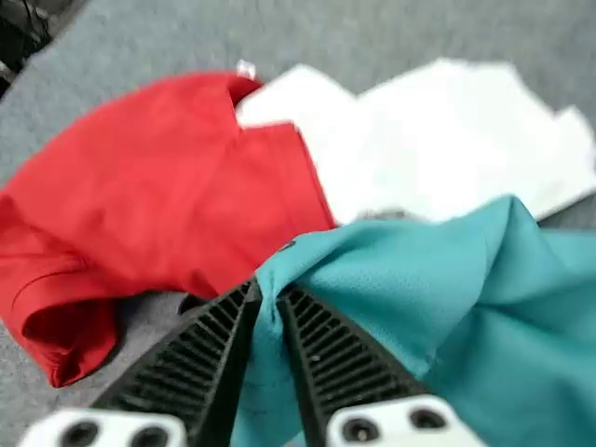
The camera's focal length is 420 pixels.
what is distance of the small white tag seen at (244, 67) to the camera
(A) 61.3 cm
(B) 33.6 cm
(B)
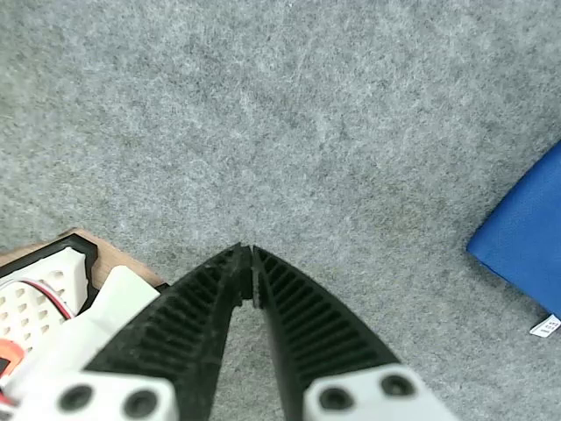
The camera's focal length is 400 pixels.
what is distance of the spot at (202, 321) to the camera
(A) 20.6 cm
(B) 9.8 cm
(B)
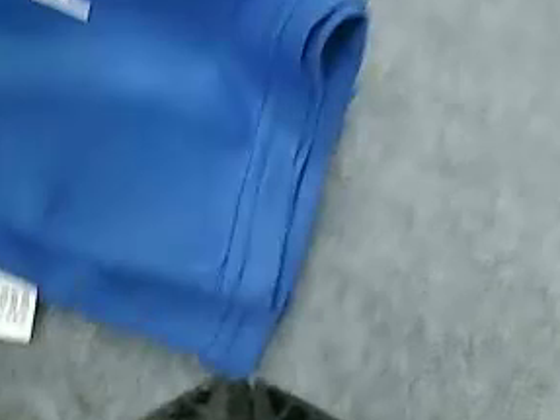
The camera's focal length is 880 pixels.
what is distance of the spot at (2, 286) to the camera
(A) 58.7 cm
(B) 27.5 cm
(B)
